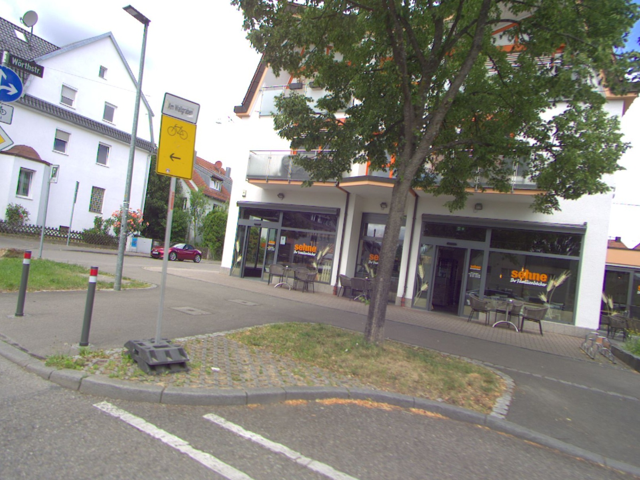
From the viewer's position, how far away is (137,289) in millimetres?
9600

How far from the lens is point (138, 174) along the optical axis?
3050cm

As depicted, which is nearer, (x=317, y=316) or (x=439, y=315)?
(x=317, y=316)

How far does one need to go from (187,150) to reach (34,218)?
25.1 m

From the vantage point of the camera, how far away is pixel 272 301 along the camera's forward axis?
33.5 feet

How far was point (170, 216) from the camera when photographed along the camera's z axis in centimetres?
3649

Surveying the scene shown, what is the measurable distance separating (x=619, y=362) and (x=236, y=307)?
8.03m

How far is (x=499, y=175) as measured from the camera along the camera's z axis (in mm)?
7320

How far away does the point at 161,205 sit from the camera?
120ft

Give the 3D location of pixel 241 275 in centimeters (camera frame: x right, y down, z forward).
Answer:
(-325, 144, 1627)

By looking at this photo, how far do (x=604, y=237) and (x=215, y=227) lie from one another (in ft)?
96.1

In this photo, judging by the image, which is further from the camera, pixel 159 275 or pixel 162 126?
pixel 159 275

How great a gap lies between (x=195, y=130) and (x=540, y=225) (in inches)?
418

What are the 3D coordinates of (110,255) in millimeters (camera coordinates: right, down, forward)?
(-12243, 877, 22753)

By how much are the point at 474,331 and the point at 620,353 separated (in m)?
2.94

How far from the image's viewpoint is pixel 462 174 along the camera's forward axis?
28.2 ft

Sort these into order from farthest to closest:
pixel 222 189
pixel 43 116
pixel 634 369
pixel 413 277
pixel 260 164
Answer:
pixel 222 189 > pixel 43 116 > pixel 260 164 > pixel 413 277 > pixel 634 369

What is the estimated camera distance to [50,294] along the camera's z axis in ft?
24.4

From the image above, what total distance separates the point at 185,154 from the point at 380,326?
12.0 feet

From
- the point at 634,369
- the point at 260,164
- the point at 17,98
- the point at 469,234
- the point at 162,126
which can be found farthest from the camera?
the point at 469,234

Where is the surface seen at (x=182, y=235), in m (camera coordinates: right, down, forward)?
(-13.11, -0.40, 37.25)

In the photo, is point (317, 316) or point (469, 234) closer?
point (317, 316)

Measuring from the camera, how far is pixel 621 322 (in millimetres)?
13101
